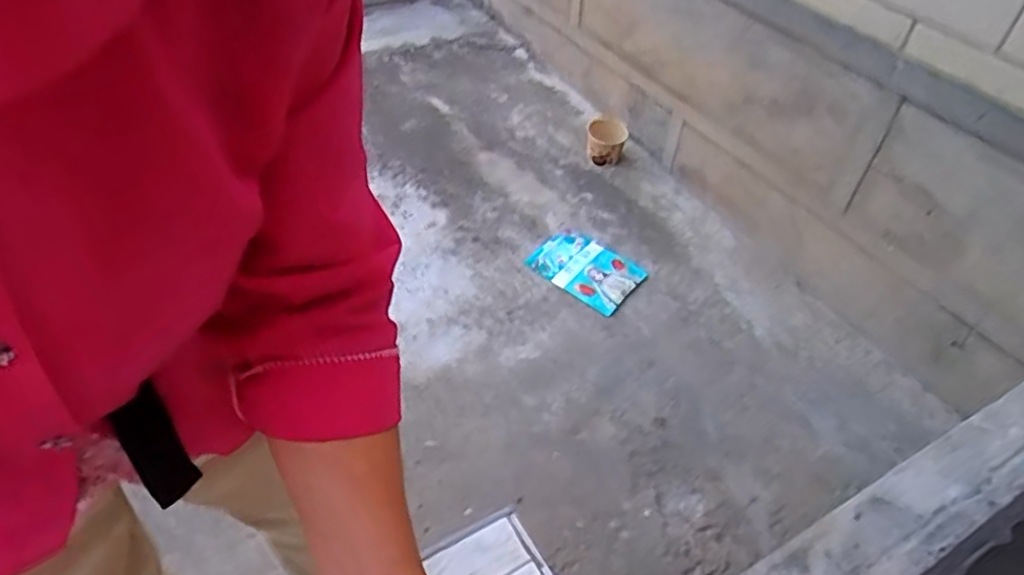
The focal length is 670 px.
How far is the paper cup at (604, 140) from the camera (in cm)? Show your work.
Opposite edges: (601, 115), (601, 166)
Real size ≈ 14.3 cm
Size in pixels = 166 − 115 = 51 px
Distance from the camera = focal length × real size ÷ size in pixels = 670 × 14.3 ÷ 51 = 187.9 cm
